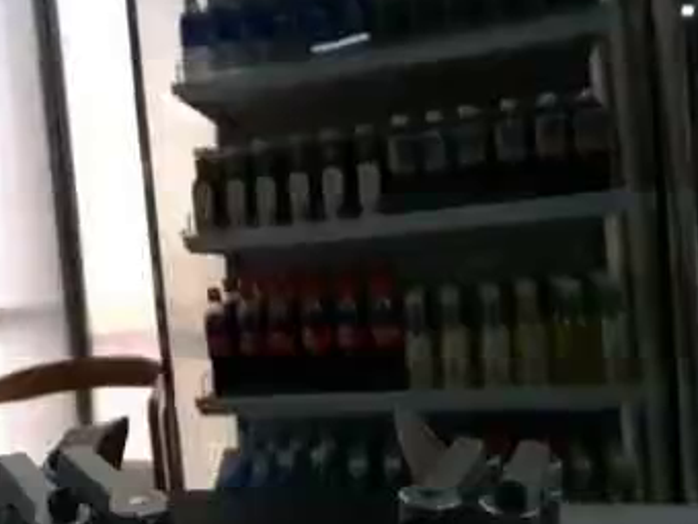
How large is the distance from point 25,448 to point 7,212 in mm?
823

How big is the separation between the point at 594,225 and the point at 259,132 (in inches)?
32.96

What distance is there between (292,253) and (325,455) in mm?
520

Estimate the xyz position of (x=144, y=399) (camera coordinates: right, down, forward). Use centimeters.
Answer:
(-66.5, 44.7, 213.3)

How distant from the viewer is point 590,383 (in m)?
1.36

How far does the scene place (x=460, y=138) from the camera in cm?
141.0

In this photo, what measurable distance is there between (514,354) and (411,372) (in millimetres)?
200

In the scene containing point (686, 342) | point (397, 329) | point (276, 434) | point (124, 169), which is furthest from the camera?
point (124, 169)

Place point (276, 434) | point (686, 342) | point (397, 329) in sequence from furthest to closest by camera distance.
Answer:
point (276, 434), point (397, 329), point (686, 342)

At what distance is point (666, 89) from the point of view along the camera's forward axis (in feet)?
4.06

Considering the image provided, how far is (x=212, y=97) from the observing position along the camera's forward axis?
4.955 ft

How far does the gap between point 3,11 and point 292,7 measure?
1.28 metres

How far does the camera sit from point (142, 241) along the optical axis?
2.13 meters

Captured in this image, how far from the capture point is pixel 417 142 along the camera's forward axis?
142.0 cm

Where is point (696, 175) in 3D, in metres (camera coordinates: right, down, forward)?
(0.571, -0.142, 1.229)

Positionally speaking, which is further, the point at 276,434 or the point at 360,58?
the point at 276,434

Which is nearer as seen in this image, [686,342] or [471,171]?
[686,342]

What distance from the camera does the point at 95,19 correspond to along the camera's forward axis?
6.981ft

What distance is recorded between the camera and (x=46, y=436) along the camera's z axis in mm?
2194

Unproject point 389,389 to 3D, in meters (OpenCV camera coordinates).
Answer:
(0.078, 0.263, 1.423)

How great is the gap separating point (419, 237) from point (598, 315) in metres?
0.49

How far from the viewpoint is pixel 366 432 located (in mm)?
1610

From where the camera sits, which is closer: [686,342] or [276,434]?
[686,342]
